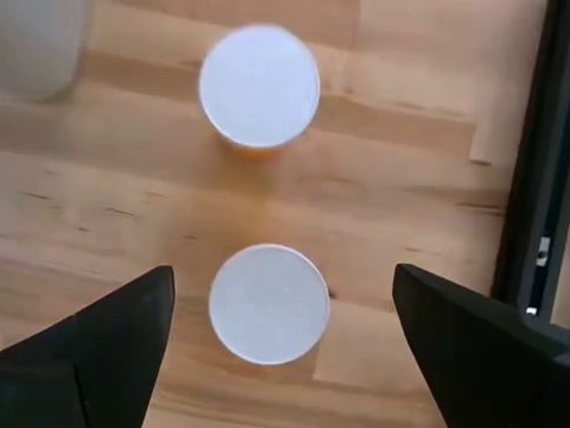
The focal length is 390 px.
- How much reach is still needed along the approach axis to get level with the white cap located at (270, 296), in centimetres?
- Roughly 2.1 centimetres.
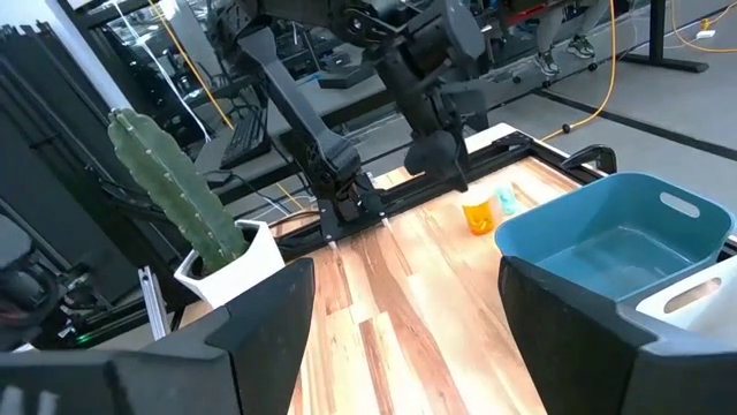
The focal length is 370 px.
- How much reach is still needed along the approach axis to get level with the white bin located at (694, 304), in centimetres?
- Roughly 18.3 centimetres.
